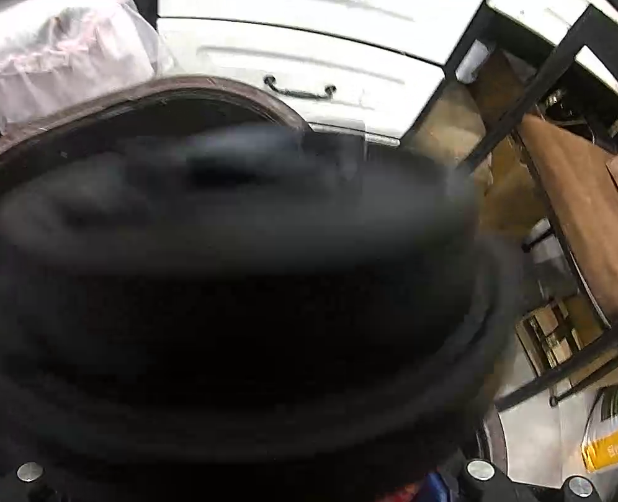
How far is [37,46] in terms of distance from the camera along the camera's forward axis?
1.161 ft

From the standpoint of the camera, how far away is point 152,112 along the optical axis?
195mm

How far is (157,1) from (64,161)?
0.359 meters

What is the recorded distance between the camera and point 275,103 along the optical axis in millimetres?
201

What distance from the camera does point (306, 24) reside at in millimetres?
459

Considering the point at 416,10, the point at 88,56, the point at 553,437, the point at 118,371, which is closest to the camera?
the point at 118,371

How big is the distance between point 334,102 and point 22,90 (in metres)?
0.480

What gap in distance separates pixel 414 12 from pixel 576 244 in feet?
1.242

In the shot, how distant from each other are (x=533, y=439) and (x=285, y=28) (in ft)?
3.274

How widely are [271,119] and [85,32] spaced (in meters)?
0.373

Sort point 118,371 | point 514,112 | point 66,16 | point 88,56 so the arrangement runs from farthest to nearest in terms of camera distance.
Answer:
point 514,112 > point 88,56 > point 66,16 > point 118,371

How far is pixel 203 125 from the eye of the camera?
214mm

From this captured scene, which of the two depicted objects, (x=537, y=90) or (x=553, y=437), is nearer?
(x=537, y=90)

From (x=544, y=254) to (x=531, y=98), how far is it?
726 millimetres

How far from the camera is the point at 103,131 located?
0.606 ft

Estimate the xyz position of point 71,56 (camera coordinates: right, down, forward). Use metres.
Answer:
(-0.301, -0.273, 0.387)

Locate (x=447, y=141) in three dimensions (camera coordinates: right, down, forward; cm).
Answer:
(29.4, -23.3, 74.2)

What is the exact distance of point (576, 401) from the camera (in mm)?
835

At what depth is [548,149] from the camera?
1.573ft

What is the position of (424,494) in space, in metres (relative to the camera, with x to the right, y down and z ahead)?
(0.029, 0.054, 0.072)

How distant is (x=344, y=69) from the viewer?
0.525 metres

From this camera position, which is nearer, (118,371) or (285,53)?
(118,371)
